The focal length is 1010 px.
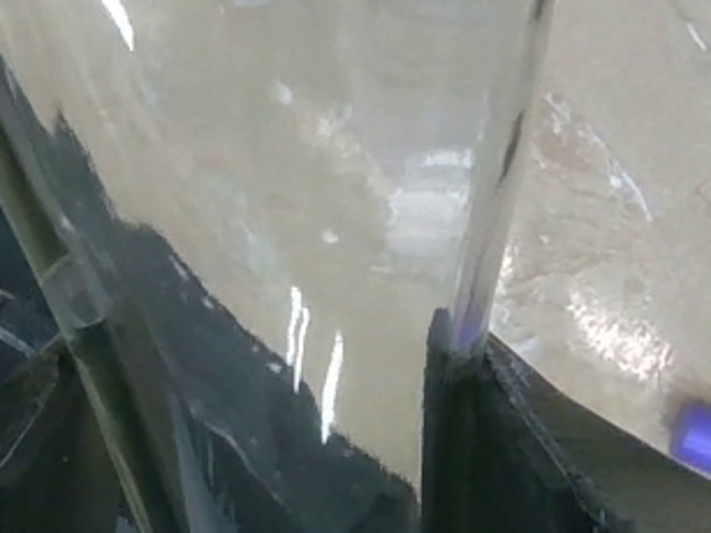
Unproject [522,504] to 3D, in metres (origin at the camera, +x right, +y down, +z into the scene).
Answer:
(0.015, 0.021, 0.093)

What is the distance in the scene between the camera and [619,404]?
456 millimetres

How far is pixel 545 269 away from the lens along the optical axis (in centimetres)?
44.1

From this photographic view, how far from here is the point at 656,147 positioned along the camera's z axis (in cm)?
41.8

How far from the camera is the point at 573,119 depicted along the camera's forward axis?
41.9 cm

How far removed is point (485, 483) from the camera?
109 millimetres

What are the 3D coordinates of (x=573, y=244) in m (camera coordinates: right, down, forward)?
(0.092, -0.010, 0.436)

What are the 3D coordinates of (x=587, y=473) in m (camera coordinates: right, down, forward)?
(0.020, 0.018, 0.088)

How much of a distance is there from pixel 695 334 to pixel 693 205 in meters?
0.057

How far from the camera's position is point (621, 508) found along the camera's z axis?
80 millimetres

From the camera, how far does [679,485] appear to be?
0.288 feet

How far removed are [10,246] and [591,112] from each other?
0.904ft

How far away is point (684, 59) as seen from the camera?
1.330ft

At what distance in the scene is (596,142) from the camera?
42.1 cm
